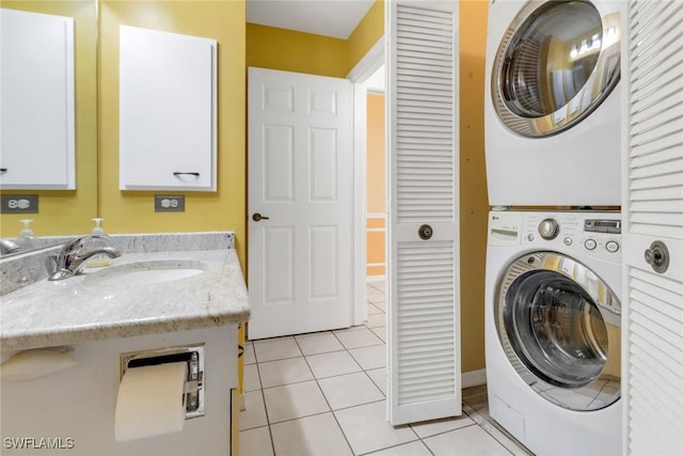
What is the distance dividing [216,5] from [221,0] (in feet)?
0.12

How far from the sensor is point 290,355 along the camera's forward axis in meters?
2.15

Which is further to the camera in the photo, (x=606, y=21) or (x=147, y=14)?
(x=147, y=14)

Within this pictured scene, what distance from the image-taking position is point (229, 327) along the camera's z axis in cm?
75

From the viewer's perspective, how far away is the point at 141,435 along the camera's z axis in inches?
23.2

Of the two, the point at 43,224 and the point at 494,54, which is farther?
the point at 494,54

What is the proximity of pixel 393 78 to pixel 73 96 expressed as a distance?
1221 millimetres

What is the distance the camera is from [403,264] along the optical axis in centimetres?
141

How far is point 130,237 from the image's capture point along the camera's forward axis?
4.33ft

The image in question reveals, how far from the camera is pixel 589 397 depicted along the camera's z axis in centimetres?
98

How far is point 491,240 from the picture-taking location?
1.34 m

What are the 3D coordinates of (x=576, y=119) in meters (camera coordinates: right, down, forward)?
(0.74, -0.34, 0.99)

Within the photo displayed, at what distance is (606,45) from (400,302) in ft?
3.62

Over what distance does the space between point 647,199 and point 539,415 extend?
906 mm

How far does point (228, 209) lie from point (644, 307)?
1442 millimetres

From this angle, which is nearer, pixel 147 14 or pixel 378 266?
pixel 147 14

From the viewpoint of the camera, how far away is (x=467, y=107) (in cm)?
168

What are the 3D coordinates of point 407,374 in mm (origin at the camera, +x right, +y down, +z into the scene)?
(293, 652, 1415)

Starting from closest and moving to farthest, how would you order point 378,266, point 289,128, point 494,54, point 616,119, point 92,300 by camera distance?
point 92,300 → point 616,119 → point 494,54 → point 289,128 → point 378,266

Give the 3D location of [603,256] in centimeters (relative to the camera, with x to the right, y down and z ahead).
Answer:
(77, 8, 93)

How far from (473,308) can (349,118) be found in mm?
1694

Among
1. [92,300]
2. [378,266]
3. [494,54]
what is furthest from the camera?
[378,266]

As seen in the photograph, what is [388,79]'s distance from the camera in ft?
4.54
